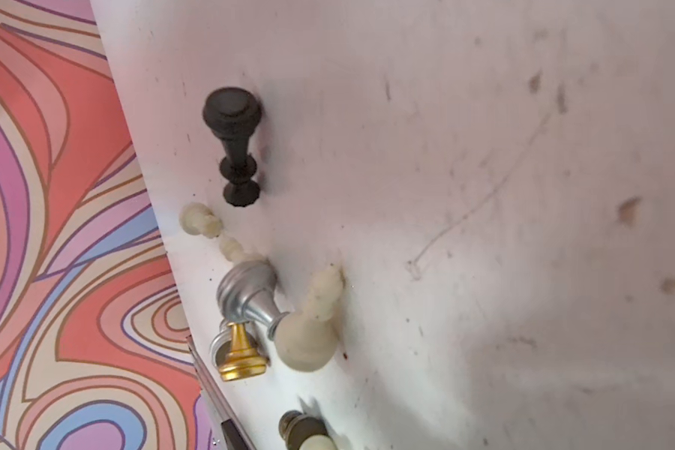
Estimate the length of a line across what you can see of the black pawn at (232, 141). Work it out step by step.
Real size ≈ 4.2 cm
Edge pixels: (232, 87), (232, 205)
Apparent size = 205 − 87 = 118 px
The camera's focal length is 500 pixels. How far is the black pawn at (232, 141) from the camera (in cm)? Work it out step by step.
Distance from the camera = focal length × real size / apparent size = 500 × 4.2 / 118 = 17.8 cm
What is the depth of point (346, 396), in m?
0.183
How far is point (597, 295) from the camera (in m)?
0.073
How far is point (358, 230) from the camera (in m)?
0.135
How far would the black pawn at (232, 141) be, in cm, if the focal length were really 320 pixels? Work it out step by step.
Distance from the camera = focal length × real size / apparent size = 320 × 4.2 / 118 = 11.4 cm
